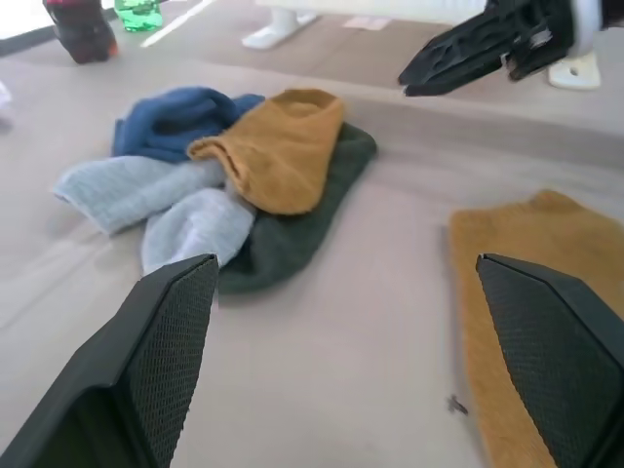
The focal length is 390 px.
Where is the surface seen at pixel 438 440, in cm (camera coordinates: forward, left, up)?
(15.1, -5.0, -8.1)

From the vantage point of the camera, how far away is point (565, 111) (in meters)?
0.33

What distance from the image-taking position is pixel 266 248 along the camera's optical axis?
0.728 ft

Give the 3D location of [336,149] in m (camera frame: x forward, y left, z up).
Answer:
(0.276, -0.017, 0.062)

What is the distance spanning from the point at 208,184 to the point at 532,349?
22.8cm

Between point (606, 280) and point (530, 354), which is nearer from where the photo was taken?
point (530, 354)

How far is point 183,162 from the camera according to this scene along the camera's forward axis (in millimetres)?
289

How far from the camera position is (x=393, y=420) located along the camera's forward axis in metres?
0.16

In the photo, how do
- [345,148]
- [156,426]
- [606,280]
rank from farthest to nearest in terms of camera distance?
1. [345,148]
2. [606,280]
3. [156,426]

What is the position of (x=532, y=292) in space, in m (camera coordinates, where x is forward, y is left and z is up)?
(0.077, -0.045, -0.011)

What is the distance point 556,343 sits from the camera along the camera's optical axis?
0.07 m

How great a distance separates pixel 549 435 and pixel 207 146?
239 millimetres

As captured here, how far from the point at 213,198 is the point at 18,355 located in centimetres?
13.2

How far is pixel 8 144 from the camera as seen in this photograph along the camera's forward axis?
0.36 meters

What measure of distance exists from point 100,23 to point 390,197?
48.2 centimetres

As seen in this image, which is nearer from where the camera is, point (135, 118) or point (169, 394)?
point (169, 394)

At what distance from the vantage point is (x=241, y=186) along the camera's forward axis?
0.22 meters

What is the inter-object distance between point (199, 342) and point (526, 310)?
0.07 meters

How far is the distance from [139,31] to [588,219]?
678mm

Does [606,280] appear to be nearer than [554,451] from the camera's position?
No

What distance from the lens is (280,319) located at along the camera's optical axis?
0.648ft

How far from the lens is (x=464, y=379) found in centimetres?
16.8

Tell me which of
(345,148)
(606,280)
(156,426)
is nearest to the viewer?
(156,426)
